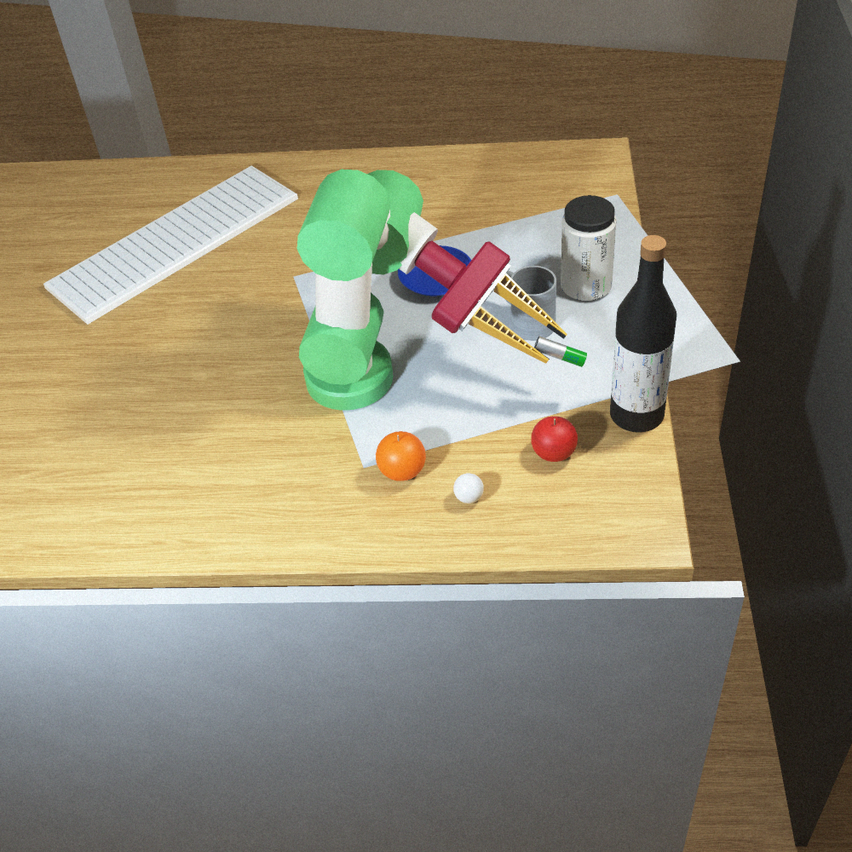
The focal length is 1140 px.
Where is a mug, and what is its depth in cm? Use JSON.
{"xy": [543, 296], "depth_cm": 165.3}
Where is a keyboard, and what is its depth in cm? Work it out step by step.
Position in the image: (169, 244)
Endpoints: (63, 305), (278, 182)
Span in the image = √((278 − 63)² + (305 − 182)²) = 248 px
Real span ≈ 43.4 cm
Depth = focal length × real span ÷ span in the image = 1140 × 43.4 ÷ 248 = 199.5 cm
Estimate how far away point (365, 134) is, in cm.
361.0
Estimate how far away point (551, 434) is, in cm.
151.4
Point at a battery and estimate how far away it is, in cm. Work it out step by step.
Position in the image: (561, 351)
Endpoints: (535, 342), (585, 360)
Span in the image = √((585 − 535)² + (360 − 342)²) = 53 px
Real span ≈ 7.2 cm
Depth = focal length × real span ÷ span in the image = 1140 × 7.2 ÷ 53 = 154.9 cm
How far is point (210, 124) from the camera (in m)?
3.709
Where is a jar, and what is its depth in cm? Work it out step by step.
Position in the image: (588, 247)
Endpoints: (587, 300), (589, 195)
Span in the image = √((589 − 587)² + (300 − 195)²) = 105 px
Real span ≈ 16.0 cm
Depth = focal length × real span ÷ span in the image = 1140 × 16.0 ÷ 105 = 173.7 cm
